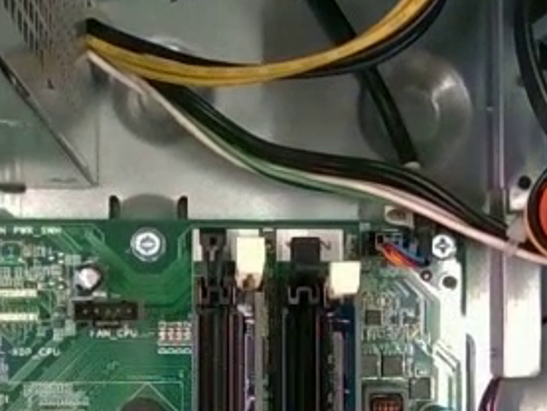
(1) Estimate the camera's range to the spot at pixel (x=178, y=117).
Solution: 19 centimeters.
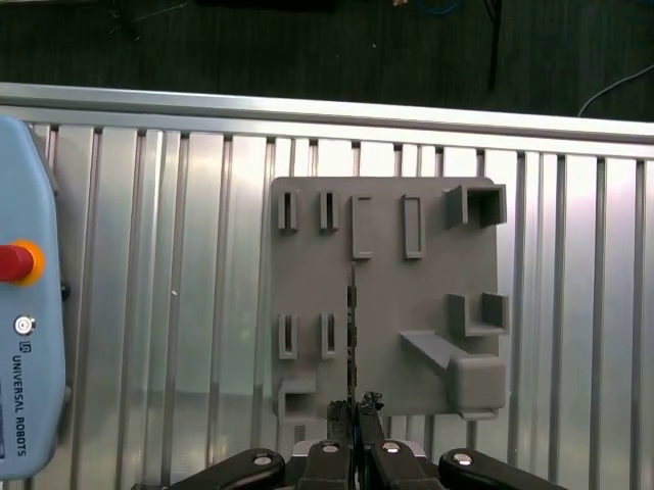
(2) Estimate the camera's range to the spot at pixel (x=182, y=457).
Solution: 36 centimeters.
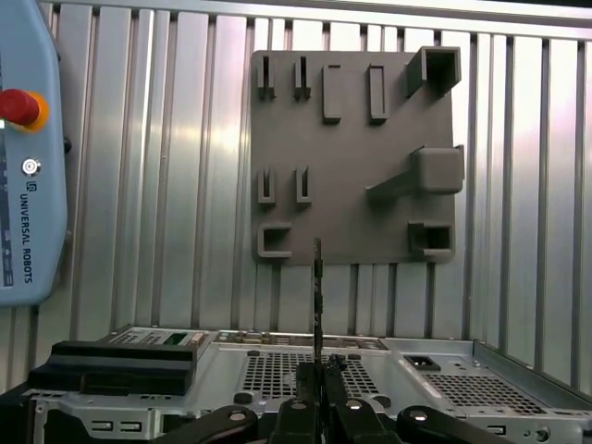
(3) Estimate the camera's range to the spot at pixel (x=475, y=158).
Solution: 38 centimeters.
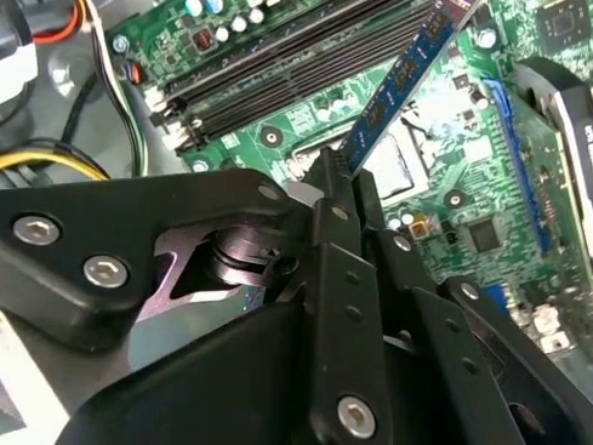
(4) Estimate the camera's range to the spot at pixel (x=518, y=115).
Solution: 21 centimeters.
